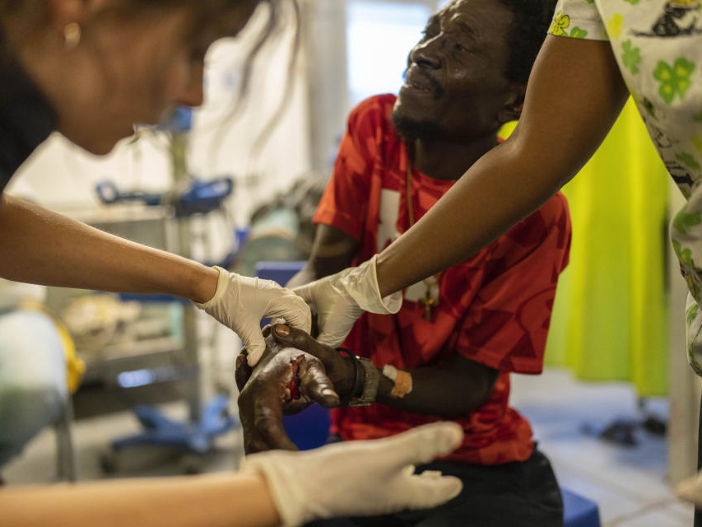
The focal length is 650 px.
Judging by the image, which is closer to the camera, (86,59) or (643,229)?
(86,59)

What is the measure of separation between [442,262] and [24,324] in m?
1.53

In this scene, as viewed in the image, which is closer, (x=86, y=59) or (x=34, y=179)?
(x=86, y=59)

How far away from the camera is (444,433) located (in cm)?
64

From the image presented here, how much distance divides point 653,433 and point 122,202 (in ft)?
7.37

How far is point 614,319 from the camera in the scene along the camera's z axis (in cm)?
227

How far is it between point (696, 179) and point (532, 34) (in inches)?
16.0

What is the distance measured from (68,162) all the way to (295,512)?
9.24ft

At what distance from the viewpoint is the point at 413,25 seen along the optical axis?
3160 mm

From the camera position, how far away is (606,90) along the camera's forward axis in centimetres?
75

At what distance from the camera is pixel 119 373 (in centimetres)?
283

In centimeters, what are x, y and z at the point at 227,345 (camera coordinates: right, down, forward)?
(-65, 43, 341)

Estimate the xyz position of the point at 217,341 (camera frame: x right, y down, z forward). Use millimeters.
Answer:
(-678, 396, 3290)

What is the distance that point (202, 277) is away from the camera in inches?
39.1

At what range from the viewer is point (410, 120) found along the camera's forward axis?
1.05 m

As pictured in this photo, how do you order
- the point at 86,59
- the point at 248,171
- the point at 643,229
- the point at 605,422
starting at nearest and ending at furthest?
1. the point at 86,59
2. the point at 643,229
3. the point at 605,422
4. the point at 248,171

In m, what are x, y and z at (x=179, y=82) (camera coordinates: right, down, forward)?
(-0.16, -0.17, 0.60)

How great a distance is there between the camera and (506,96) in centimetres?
105

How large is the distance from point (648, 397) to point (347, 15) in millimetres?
2282

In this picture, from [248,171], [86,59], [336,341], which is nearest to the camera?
[86,59]

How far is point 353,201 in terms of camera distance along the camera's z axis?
1.15m

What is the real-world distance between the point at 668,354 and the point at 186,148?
78.0 inches

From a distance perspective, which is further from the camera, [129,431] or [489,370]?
[129,431]
